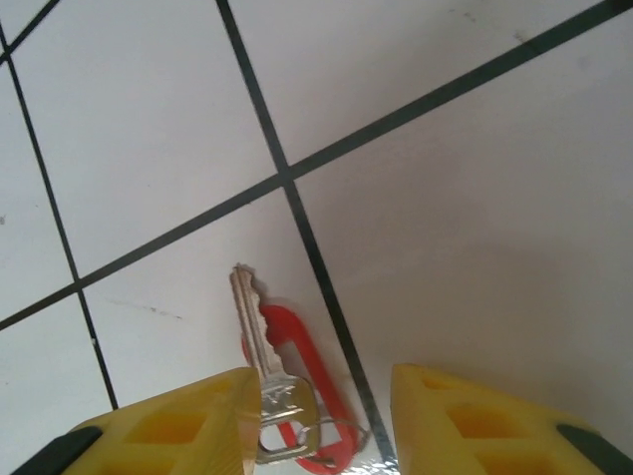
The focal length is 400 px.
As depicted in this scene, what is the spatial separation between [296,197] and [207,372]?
0.06 meters

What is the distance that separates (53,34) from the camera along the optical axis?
5.80 inches

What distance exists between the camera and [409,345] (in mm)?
97

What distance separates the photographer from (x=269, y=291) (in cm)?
11.3

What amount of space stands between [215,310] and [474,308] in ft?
0.25

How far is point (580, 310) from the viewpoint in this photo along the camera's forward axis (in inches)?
3.18

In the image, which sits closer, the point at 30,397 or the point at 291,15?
the point at 291,15

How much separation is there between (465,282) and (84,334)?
0.14 m

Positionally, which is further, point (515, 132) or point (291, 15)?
point (291, 15)

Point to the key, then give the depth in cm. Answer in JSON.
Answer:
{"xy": [259, 341], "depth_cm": 11.4}

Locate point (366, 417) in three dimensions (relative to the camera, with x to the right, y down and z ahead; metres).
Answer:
(0.013, 0.047, 0.102)

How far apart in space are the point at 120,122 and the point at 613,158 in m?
0.14

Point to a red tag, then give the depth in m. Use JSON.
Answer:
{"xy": [297, 341], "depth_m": 0.108}

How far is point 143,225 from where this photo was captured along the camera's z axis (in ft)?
0.44

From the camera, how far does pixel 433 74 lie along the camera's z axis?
0.09m

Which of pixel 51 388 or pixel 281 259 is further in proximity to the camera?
pixel 51 388

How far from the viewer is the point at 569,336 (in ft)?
0.27

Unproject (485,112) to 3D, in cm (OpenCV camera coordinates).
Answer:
(3.7, -2.7, 8.6)

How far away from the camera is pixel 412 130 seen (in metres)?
0.09
